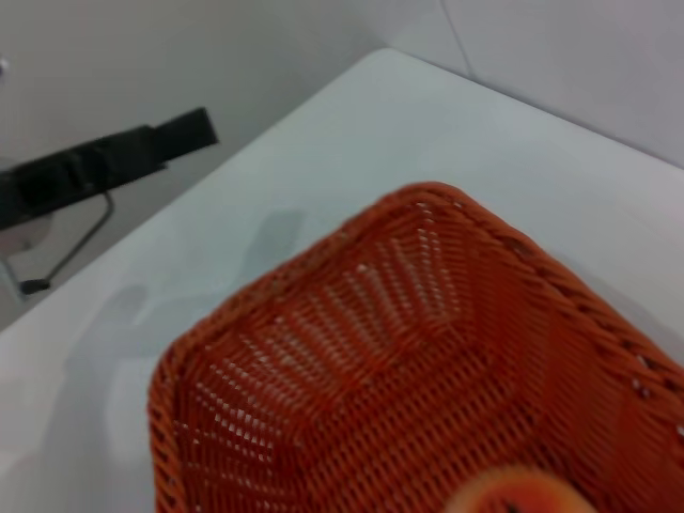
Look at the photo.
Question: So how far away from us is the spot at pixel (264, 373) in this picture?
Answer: 483 mm.

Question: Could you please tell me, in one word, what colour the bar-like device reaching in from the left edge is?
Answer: Black

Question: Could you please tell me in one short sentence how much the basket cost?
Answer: I'm sorry, but the photo can't show how much the basket cost.

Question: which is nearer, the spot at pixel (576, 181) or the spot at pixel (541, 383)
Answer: The spot at pixel (541, 383).

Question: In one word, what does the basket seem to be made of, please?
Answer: Wicker

